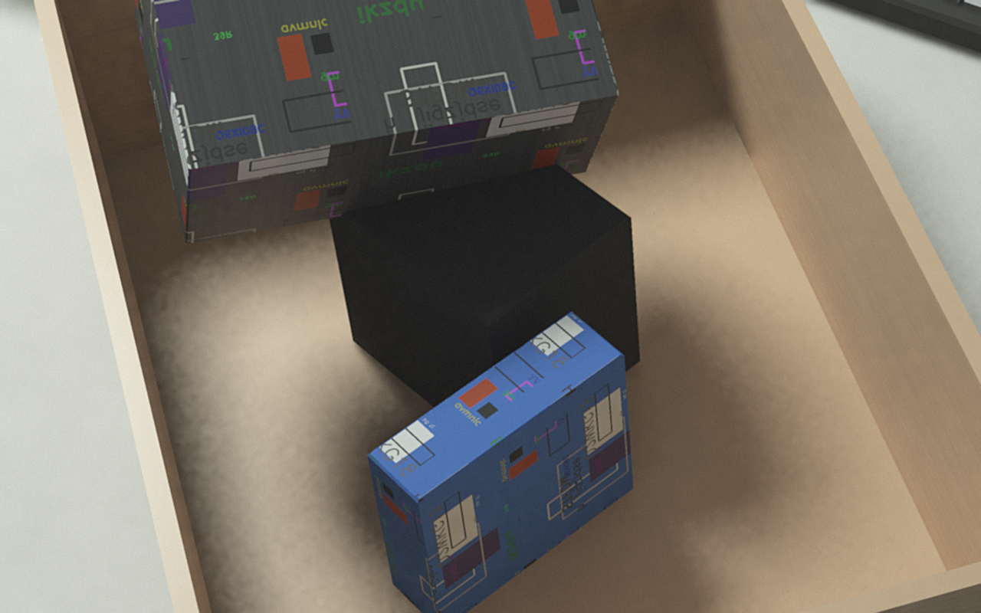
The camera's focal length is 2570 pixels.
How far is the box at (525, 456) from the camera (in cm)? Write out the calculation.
True size ≈ 9.9 cm
Edge pixels: (387, 554), (625, 387)
Size in the image = sqrt((625 - 387)^2 + (554 - 387)^2) = 291 px
Depth = focal length * true size / size in the image = 2570 * 9.9 / 291 = 87.4 cm
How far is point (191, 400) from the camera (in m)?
0.96
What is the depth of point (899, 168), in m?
1.01
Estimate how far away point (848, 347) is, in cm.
93.5
